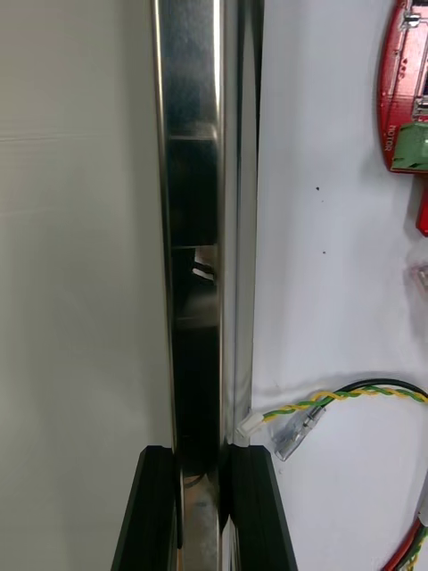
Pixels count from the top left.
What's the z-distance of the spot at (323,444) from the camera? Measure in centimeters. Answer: The distance from the camera to the spot at (323,444) is 12.1 cm.
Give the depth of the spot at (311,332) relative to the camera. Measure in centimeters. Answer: The spot at (311,332) has a depth from the camera of 10.6 cm.
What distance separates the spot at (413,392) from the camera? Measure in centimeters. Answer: Looking through the camera, the spot at (413,392) is about 11.5 cm away.
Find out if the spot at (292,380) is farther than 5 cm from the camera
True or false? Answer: true
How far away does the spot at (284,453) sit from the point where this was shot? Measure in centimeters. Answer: The camera sees the spot at (284,453) at a depth of 12.1 cm.
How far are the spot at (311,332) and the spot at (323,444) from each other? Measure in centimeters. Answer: Measured point to point, the spot at (311,332) and the spot at (323,444) are 4.4 cm apart.
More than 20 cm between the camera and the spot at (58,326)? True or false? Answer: false
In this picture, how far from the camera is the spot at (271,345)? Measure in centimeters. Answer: From the lens, the spot at (271,345) is about 10.7 cm away.
